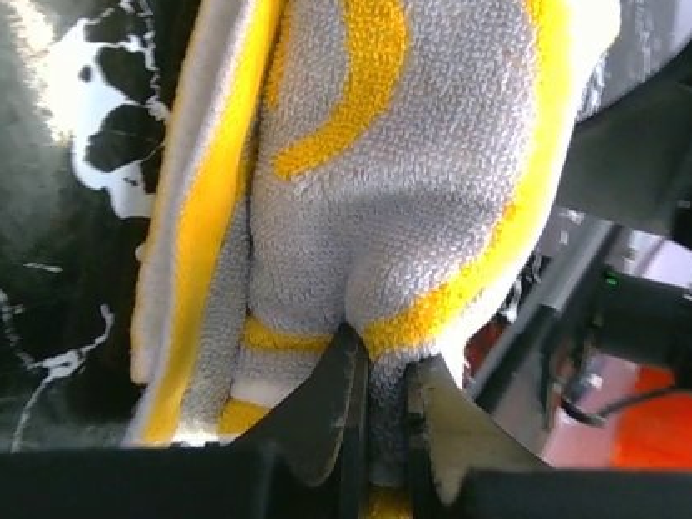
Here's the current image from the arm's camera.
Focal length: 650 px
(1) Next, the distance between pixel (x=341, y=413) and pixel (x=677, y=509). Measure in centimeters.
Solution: around 6 centimeters
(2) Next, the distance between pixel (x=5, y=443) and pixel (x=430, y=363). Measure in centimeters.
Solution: around 8 centimeters
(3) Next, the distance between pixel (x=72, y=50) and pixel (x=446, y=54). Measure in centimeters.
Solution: around 6 centimeters
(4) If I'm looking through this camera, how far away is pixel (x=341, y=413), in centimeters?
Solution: around 9 centimeters
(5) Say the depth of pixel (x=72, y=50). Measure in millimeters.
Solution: around 111 millimeters
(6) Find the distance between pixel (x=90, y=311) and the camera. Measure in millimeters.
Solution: around 126 millimeters
